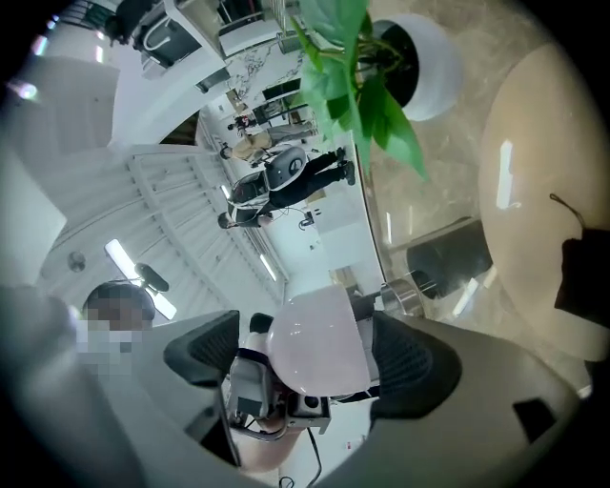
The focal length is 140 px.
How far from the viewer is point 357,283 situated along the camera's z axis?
143.43 inches

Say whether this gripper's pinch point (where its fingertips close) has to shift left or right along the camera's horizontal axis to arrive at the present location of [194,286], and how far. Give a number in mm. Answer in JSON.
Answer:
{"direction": "left", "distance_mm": 1971}

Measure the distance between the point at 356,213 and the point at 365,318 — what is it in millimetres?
1342

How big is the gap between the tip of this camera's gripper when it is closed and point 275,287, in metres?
5.41

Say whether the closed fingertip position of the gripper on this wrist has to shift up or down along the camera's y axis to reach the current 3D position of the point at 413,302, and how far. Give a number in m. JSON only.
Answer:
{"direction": "down", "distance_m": 0.031}

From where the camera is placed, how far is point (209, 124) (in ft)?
11.29

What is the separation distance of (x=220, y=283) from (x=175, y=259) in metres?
1.16

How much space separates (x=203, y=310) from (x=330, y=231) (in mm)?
2611

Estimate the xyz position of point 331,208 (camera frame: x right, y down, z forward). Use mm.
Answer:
(480, -562, 2383)

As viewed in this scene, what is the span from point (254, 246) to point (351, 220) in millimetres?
3788

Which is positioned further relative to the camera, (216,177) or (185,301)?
(216,177)

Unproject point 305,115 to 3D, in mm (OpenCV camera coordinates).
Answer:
(55, -2539, 2378)

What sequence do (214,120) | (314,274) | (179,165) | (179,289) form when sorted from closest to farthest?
(179,289)
(179,165)
(214,120)
(314,274)

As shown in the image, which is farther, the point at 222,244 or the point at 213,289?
the point at 222,244

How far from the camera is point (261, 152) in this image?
204.5 centimetres

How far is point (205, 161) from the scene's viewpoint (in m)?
3.41

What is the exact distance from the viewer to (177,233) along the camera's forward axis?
198.8cm

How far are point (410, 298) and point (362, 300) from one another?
1435 mm

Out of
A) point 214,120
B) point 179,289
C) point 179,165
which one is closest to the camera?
point 179,289

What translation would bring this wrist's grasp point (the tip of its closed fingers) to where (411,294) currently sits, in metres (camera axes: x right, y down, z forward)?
(0.161, 0.022, 0.064)

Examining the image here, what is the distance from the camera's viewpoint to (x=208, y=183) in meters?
3.15

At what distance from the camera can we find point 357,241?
1.95 m

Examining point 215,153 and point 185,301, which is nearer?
point 185,301

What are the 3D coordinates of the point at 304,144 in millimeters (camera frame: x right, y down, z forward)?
(53, -2957, 3920)

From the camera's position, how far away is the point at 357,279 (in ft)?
11.29

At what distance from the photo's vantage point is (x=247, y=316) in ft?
10.09

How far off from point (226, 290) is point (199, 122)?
483.8 centimetres
